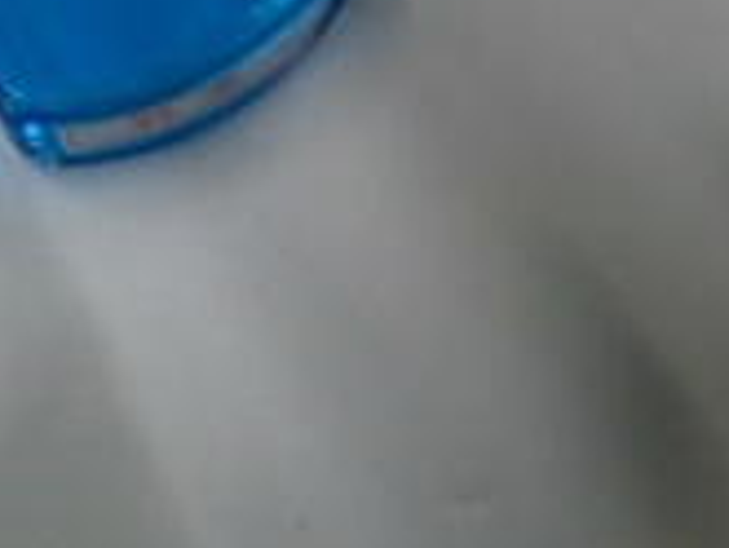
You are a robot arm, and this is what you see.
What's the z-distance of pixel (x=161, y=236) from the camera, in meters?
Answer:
Approx. 0.115 meters.
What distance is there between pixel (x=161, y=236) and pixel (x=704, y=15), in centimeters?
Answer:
Approx. 7.9 centimeters.
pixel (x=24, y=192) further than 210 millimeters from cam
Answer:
Nope.
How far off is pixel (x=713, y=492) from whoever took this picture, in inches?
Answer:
Approx. 4.5 inches.
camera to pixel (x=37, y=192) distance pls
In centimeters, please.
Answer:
Approx. 11.5 centimeters.
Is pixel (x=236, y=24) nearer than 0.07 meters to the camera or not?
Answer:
Nope.
